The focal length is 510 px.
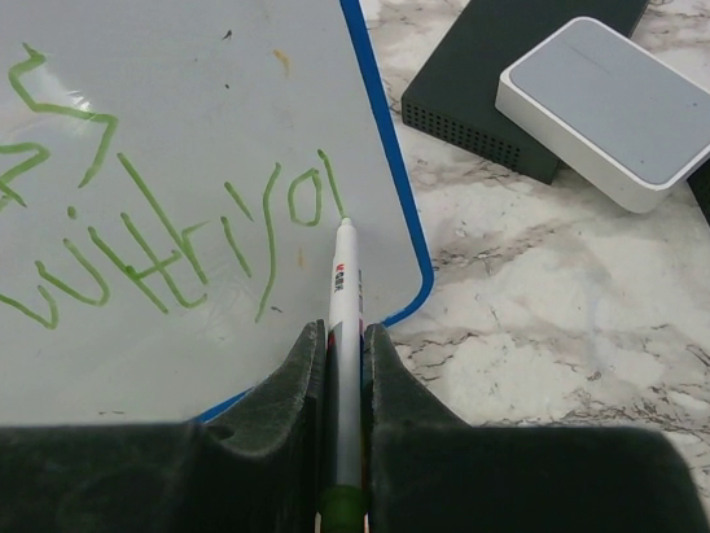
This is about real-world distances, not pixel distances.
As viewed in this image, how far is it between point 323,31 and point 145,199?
0.263ft

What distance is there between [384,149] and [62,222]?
0.375ft

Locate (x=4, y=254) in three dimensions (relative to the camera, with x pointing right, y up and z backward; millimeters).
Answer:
(-111, 4, -164)

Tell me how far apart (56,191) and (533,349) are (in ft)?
0.709

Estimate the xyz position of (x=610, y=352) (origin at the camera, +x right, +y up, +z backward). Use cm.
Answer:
(12.8, -4.3, -24.9)

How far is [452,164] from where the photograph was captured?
30.5 centimetres

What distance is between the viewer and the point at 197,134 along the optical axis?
0.547 feet

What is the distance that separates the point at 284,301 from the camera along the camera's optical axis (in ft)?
0.726

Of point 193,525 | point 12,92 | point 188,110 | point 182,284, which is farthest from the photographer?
point 182,284

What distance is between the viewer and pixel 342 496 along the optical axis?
0.289 ft

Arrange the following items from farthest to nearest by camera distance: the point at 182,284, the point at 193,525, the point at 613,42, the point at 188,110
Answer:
the point at 613,42, the point at 182,284, the point at 188,110, the point at 193,525

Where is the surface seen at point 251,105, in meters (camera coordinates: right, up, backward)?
(-0.034, 0.053, -0.168)

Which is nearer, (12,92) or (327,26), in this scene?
(12,92)

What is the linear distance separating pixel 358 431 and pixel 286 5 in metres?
0.126

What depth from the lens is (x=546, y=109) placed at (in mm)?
256

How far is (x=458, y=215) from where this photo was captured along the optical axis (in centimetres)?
29.1

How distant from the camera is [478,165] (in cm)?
30.2

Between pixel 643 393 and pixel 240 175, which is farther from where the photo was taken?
pixel 643 393

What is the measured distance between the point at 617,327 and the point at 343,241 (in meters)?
0.158

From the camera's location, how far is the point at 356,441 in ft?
0.329

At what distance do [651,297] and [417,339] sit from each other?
4.86 inches

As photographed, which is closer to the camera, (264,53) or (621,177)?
(264,53)

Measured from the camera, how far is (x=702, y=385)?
0.236 m
